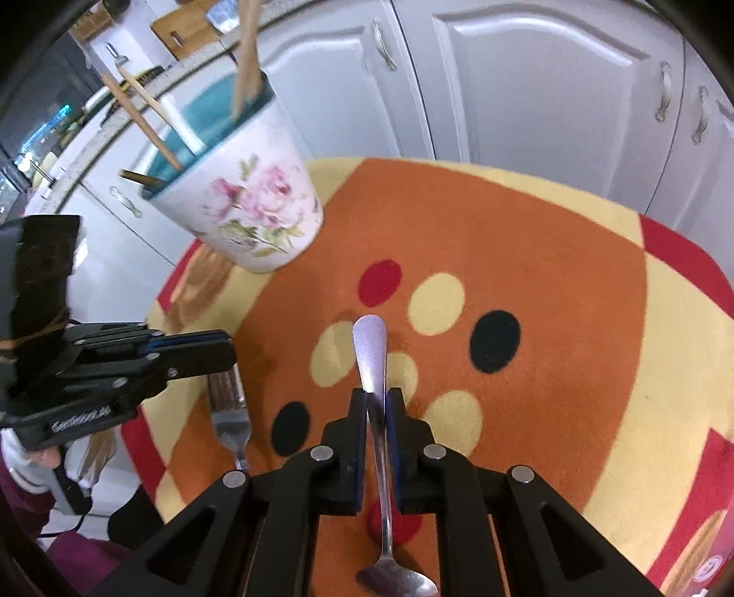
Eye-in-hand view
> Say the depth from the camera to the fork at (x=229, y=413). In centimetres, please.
About 15.1 cm from the camera.
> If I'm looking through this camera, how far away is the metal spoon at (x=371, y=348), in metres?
Looks like 0.137 m.
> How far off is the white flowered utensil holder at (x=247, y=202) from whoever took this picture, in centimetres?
Around 15.4 cm.
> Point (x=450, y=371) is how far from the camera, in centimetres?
Roughly 14.4 cm.
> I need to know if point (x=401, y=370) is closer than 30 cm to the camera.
Yep
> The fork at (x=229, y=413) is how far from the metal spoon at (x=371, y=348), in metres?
About 0.097 m, straight-line.
